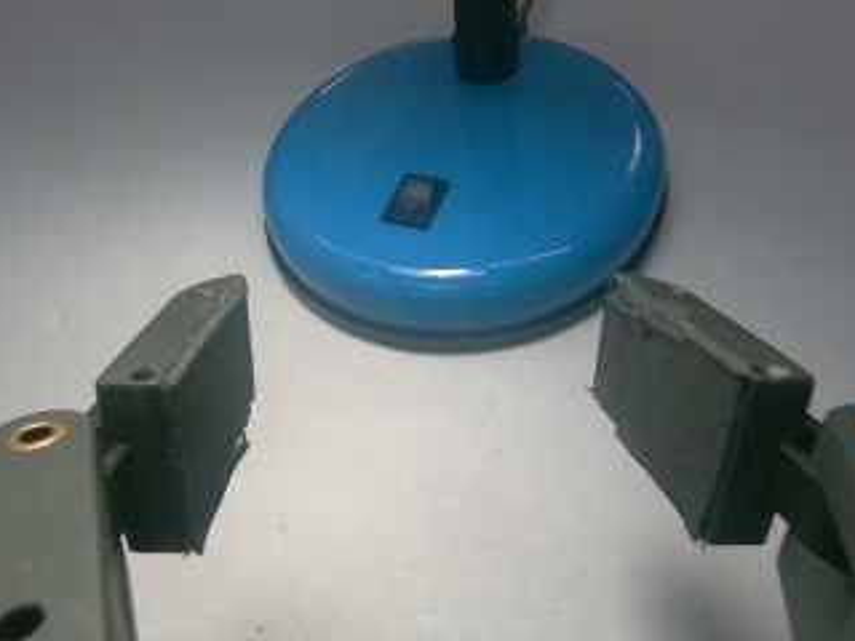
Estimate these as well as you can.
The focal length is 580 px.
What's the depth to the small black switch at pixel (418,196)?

Depth: 18.5 cm.

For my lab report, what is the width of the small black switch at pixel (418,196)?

Around 1.5 cm across.

